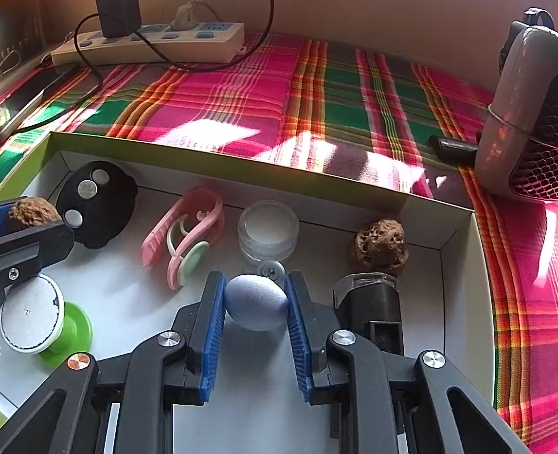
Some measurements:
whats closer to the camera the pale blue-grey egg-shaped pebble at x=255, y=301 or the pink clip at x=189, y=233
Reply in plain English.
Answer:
Between the pale blue-grey egg-shaped pebble at x=255, y=301 and the pink clip at x=189, y=233, the lens is nearest to the pale blue-grey egg-shaped pebble.
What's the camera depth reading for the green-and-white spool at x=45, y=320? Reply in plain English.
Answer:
The green-and-white spool at x=45, y=320 appears at a camera distance of 0.080 m.
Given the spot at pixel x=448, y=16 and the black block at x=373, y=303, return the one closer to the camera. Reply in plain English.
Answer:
Between the black block at x=373, y=303 and the spot at pixel x=448, y=16, the nearer to the camera turns out to be the black block at x=373, y=303.
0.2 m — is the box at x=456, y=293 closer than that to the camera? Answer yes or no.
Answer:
Yes
